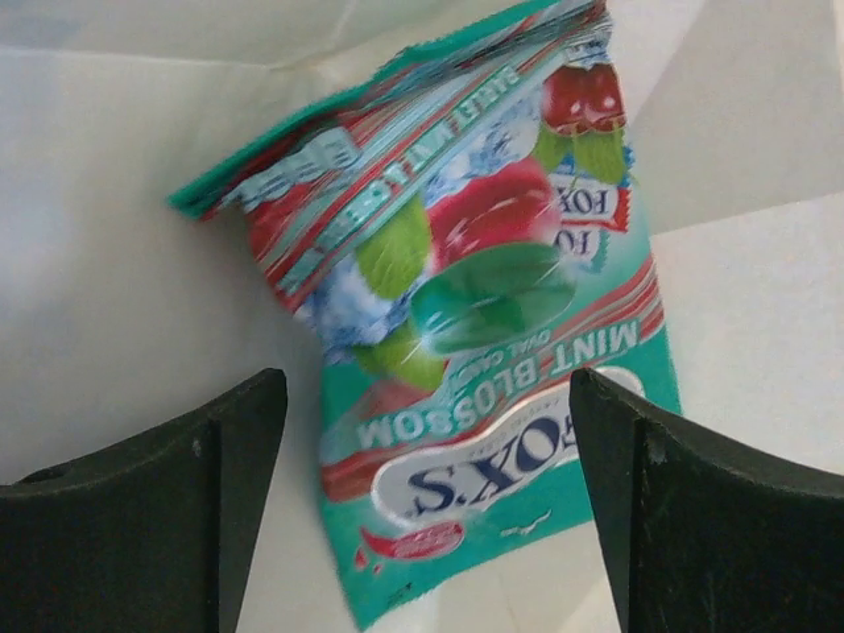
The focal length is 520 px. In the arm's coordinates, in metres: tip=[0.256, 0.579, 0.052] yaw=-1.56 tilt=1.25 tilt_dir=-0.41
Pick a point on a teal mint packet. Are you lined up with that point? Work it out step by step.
Teal mint packet: pixel (475, 331)
Spot straight below the gripper: (426, 378)
Offset right in the picture ≈ -0.003 m
Offset up in the picture ≈ 0.012 m
Picture right, in the arm's axes = (cos(yaw), sin(yaw)) = (cos(-1.56), sin(-1.56)) = (0.011, -1.000)
Picture up, in the arm's axes = (-sin(yaw), cos(yaw)) = (1.000, 0.011)
Move = offset right × picture right + offset up × picture up = -0.003 × (0.011, -1.000) + 0.012 × (1.000, 0.011) = (0.012, 0.003) m
New position = tip + move = (0.256, 0.579) + (0.012, 0.003) = (0.268, 0.582) m
Distance to move = √(0.012² + 0.003²) = 0.012 m
Lined up (within 0.02 m)? 0.012 < 0.02, so yes
